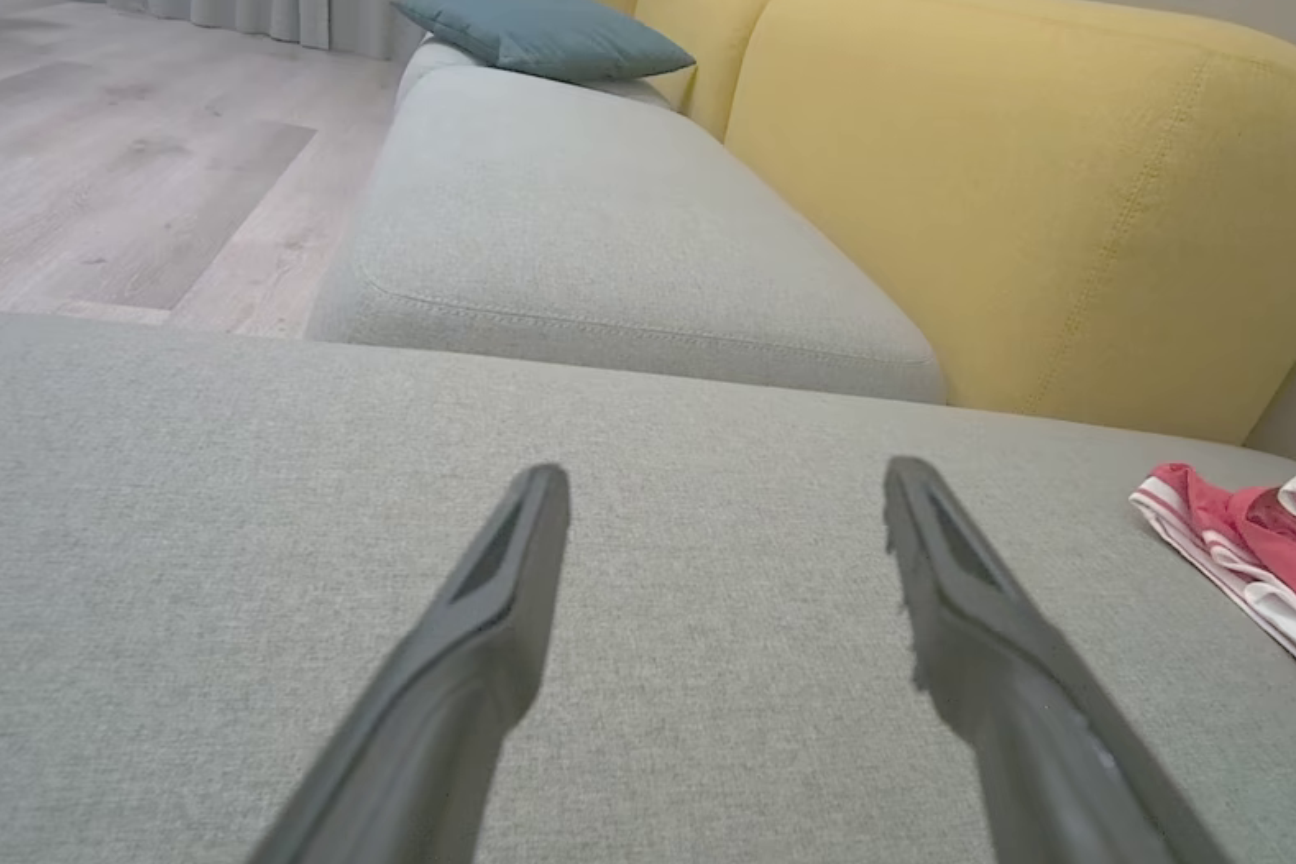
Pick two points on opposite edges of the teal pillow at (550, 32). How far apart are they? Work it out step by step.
Physical size ≈ 67.6 cm
Edge pixels: (391, 0), (694, 62)
Size in pixels = √((694 − 391)² + (62 − 0)²) = 309 px
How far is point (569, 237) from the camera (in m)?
0.713
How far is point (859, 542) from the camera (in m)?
0.363
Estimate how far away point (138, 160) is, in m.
1.653
